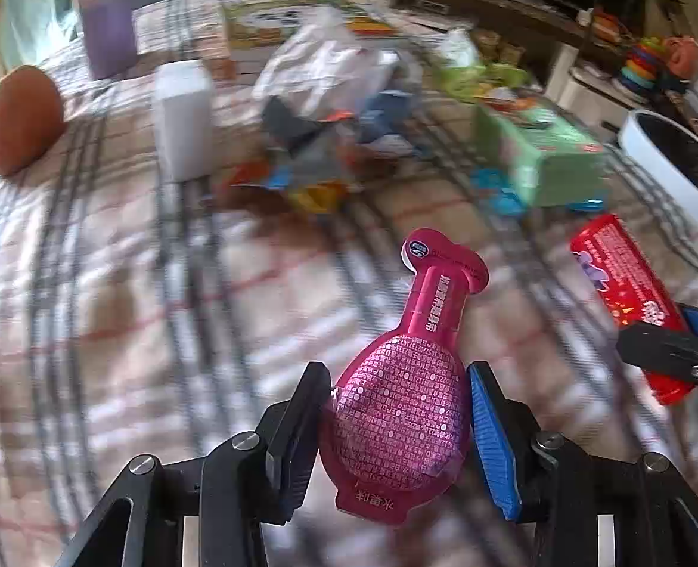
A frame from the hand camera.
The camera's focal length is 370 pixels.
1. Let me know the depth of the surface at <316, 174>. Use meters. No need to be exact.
Around 0.16m.
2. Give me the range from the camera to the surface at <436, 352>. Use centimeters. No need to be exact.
Maybe 11cm.
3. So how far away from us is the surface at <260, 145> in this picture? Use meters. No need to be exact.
0.21m or so.
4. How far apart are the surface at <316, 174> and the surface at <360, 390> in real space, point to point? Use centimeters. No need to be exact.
My estimate is 10cm.
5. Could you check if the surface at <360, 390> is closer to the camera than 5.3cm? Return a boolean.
false
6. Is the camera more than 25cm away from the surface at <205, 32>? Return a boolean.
true
